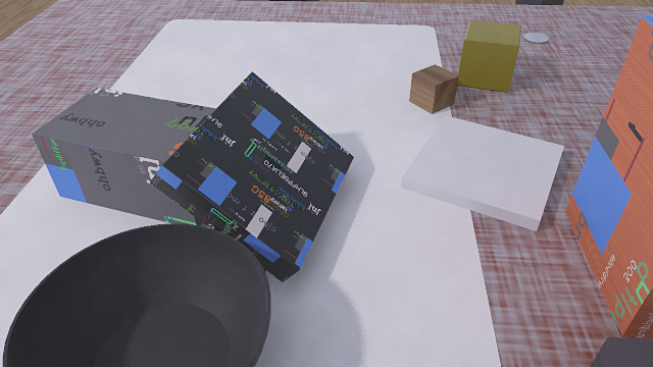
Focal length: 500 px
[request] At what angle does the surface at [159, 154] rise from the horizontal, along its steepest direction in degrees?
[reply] 1°
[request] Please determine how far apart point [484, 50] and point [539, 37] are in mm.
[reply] 145 millimetres
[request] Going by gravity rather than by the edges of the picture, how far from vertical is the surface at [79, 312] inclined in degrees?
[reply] 36°
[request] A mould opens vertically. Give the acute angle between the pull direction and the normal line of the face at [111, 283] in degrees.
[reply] 55°
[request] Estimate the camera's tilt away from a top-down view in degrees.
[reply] 51°
